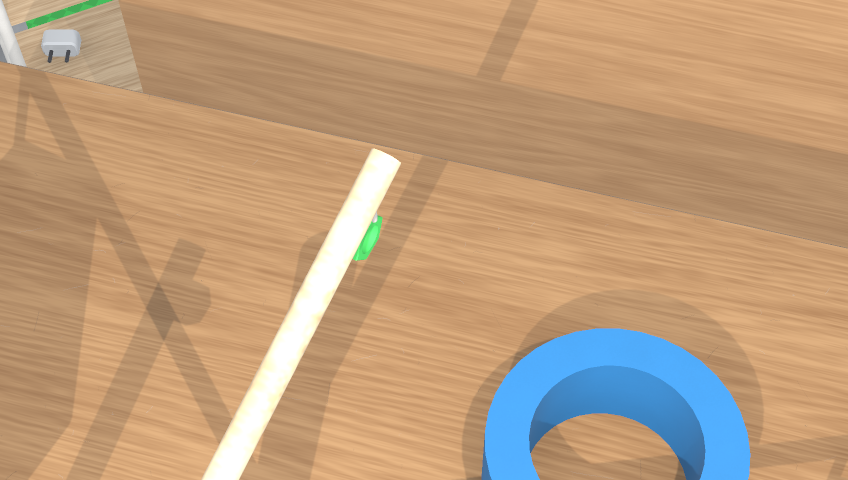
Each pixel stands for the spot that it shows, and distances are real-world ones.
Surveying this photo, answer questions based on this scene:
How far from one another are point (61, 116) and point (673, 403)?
1.208ft

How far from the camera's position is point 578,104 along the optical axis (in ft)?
3.27

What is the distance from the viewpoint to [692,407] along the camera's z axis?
609mm

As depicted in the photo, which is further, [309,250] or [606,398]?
[309,250]

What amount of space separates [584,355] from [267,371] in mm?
293

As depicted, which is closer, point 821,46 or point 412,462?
point 412,462

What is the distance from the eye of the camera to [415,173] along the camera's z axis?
73.9 cm

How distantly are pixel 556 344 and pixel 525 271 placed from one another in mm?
85

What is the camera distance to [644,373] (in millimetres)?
620

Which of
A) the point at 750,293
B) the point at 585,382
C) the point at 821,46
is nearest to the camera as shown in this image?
the point at 585,382

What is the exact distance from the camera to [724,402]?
0.61 meters

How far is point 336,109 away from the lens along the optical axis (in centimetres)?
108.0

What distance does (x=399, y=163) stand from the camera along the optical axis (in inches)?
14.25

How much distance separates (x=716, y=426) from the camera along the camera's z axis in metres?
0.60

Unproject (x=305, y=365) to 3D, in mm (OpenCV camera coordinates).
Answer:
(-58, 61, 676)

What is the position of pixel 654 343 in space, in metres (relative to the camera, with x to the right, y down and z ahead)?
(0.104, 0.047, 0.627)

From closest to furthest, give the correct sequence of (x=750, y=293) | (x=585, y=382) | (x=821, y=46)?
(x=585, y=382) < (x=750, y=293) < (x=821, y=46)

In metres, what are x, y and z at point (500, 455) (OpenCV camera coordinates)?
(0.033, 0.093, 0.597)

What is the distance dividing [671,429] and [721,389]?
0.04m

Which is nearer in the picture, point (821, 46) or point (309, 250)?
point (309, 250)

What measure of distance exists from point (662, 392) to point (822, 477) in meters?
0.09

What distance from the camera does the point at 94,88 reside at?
2.533 ft

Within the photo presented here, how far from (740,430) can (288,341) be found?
0.31m
